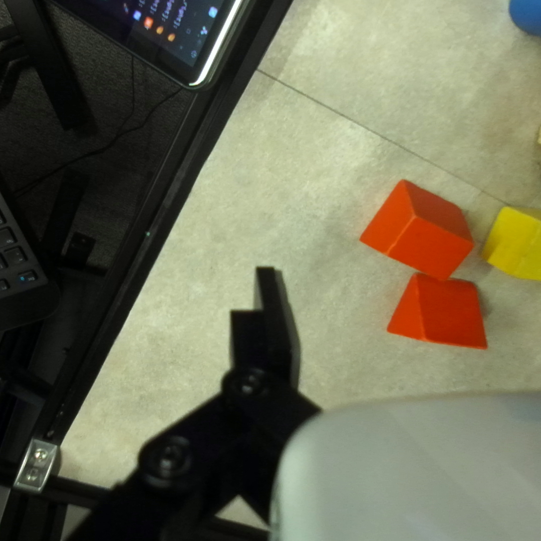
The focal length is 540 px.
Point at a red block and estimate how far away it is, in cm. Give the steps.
Position in the image: (418, 230)
Edge pixels: (380, 209), (467, 253)
Apparent size = sqrt((467 - 380)^2 + (253 - 209)^2) = 97 px
True size: about 4.8 cm
Distance = focal length * true size / apparent size = 540 * 4.8 / 97 = 26.7 cm
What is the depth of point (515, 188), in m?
0.29
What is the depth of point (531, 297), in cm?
32.7
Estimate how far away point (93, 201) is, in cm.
124.8
